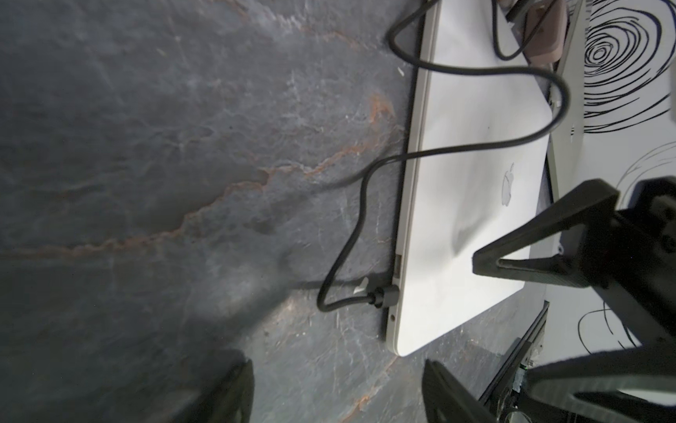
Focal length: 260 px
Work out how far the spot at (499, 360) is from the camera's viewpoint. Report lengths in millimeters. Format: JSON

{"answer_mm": 368}

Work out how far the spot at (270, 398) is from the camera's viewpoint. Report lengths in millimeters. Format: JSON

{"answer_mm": 103}

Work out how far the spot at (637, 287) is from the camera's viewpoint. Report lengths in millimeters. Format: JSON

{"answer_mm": 146}

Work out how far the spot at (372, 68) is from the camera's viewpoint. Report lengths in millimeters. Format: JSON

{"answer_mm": 123}

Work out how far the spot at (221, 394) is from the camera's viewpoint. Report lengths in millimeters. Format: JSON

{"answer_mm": 73}

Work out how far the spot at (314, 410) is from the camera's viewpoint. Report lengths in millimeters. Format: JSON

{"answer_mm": 121}

